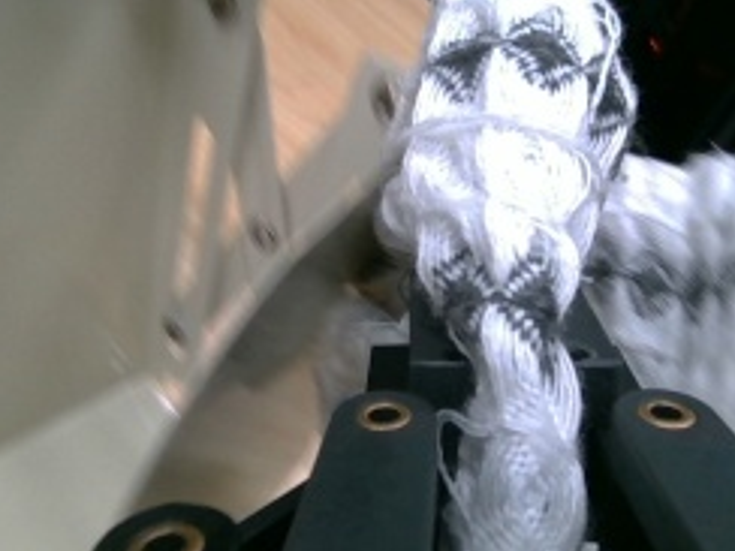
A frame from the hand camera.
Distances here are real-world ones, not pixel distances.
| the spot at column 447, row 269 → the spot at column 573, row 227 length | 0.016 metres. |
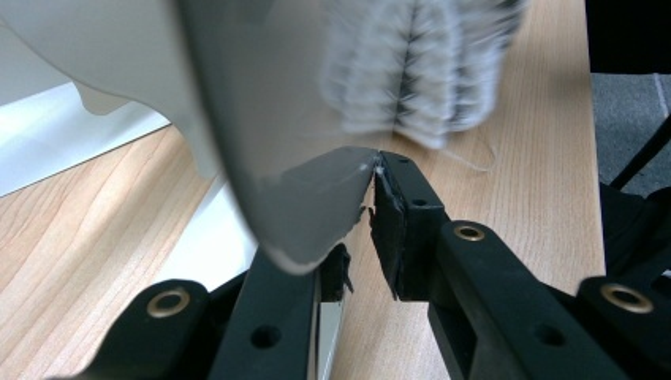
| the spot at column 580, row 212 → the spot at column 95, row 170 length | 0.258 metres. |
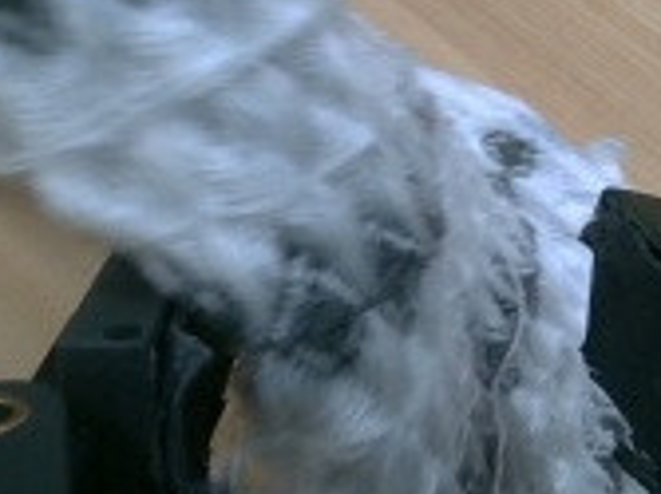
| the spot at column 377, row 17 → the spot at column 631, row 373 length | 0.128 metres. |
